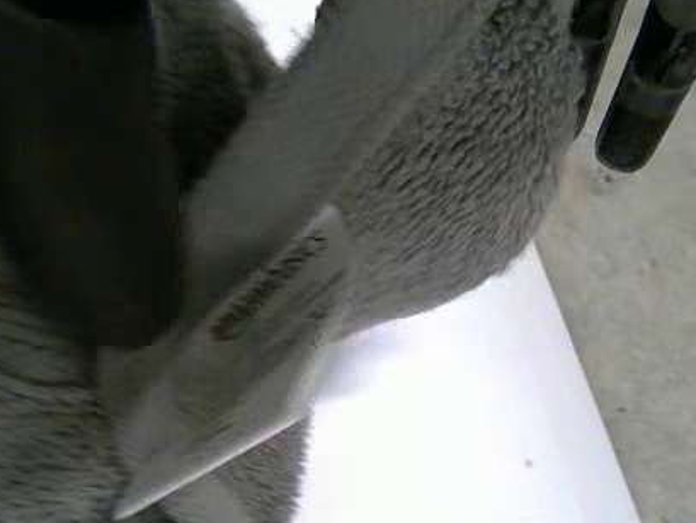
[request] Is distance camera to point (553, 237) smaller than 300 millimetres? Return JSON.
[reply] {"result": false}
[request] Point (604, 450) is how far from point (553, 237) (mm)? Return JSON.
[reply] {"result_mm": 186}
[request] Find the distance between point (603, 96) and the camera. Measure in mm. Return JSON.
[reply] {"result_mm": 578}
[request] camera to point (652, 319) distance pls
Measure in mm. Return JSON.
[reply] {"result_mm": 544}
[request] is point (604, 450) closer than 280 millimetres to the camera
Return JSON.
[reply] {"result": false}
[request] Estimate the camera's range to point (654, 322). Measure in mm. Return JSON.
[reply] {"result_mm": 543}
